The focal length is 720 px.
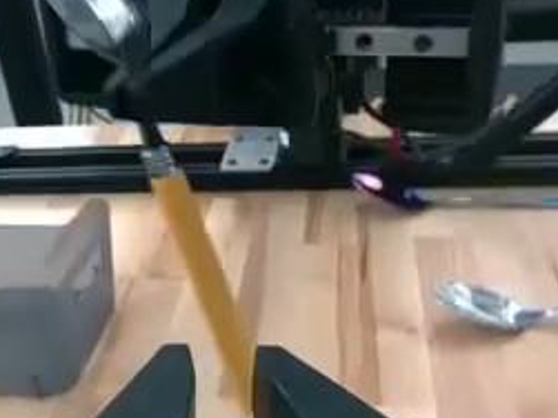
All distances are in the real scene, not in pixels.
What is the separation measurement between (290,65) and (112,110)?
71mm

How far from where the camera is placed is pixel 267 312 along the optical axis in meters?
0.52

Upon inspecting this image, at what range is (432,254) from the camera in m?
0.58

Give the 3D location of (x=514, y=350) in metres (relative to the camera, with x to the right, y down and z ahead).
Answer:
(0.146, 0.090, 0.480)

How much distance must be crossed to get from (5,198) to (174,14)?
503 mm

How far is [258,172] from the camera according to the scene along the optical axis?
0.69 m

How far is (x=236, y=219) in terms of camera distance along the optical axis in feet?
2.12

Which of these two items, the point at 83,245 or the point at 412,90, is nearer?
the point at 412,90

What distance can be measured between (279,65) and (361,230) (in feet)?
1.23

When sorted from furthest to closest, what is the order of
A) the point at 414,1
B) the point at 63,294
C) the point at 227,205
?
the point at 227,205 > the point at 63,294 > the point at 414,1

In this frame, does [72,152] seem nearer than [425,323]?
No

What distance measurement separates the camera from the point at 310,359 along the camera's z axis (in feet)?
1.56

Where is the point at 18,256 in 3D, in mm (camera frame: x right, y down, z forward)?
(-201, 36, 533)

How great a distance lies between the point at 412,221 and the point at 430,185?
0.06 m

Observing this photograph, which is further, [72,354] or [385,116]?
[72,354]

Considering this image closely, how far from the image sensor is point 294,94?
0.26m

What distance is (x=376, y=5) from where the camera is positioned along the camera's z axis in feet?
0.83

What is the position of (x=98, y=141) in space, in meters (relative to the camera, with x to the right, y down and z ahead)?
(-0.205, -0.077, 0.799)

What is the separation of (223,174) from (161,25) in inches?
17.26

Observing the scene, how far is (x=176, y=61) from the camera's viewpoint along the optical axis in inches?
8.82

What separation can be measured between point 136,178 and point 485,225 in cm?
31.8

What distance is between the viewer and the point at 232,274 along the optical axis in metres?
0.57

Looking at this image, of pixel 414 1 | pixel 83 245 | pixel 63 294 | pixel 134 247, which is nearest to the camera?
pixel 414 1
